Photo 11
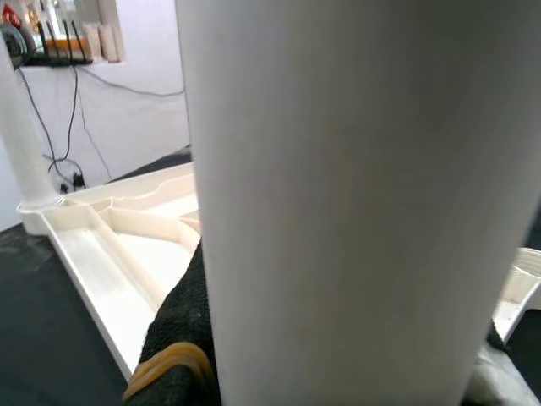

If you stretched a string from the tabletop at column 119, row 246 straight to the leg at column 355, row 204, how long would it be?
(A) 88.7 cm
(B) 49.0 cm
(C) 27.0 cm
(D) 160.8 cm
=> (C) 27.0 cm
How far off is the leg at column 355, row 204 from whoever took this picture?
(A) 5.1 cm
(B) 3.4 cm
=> (A) 5.1 cm
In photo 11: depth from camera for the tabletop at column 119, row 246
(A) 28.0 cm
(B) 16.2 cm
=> (A) 28.0 cm
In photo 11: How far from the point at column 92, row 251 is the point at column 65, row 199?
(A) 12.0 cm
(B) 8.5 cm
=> (B) 8.5 cm
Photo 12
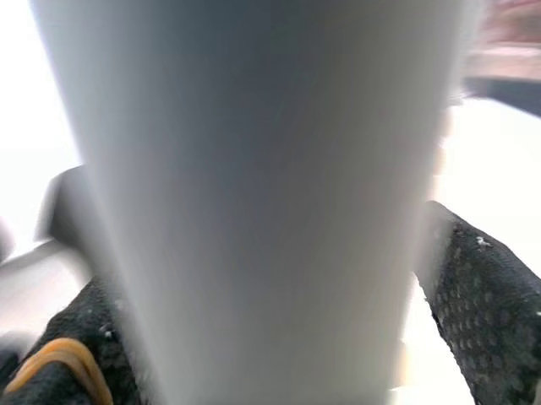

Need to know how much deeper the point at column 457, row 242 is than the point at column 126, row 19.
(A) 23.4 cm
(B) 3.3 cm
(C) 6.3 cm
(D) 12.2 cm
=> (B) 3.3 cm
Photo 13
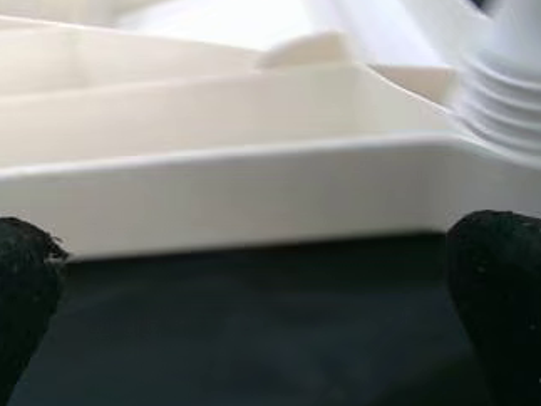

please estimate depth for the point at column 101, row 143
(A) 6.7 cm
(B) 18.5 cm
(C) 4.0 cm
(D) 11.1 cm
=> (B) 18.5 cm
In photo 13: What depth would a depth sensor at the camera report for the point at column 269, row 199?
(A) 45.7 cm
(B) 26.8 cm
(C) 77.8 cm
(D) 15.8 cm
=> (D) 15.8 cm
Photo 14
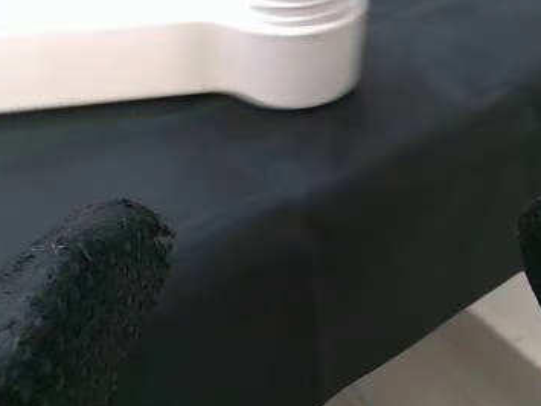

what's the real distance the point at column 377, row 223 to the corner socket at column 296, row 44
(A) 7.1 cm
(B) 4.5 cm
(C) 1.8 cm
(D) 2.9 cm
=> (A) 7.1 cm
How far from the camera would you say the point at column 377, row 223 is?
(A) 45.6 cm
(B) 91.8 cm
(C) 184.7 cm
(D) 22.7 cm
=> (D) 22.7 cm
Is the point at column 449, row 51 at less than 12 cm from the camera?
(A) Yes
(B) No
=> (B) No
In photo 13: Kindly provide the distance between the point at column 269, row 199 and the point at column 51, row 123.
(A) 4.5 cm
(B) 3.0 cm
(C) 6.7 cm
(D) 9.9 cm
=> (C) 6.7 cm
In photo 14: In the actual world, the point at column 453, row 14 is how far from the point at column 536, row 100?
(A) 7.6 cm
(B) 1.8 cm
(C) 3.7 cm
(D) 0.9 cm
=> (A) 7.6 cm
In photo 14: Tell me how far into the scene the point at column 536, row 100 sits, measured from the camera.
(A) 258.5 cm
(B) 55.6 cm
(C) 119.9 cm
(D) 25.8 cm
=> (D) 25.8 cm
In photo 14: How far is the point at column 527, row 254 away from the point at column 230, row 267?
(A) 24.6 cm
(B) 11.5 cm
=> (B) 11.5 cm
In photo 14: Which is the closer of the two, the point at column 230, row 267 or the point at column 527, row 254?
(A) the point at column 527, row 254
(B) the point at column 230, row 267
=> (A) the point at column 527, row 254
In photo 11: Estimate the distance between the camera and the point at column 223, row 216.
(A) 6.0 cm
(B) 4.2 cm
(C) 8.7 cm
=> (A) 6.0 cm
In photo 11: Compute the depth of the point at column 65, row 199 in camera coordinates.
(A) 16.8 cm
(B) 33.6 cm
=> (B) 33.6 cm
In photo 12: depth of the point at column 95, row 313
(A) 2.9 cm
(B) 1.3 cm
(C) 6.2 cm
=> (C) 6.2 cm
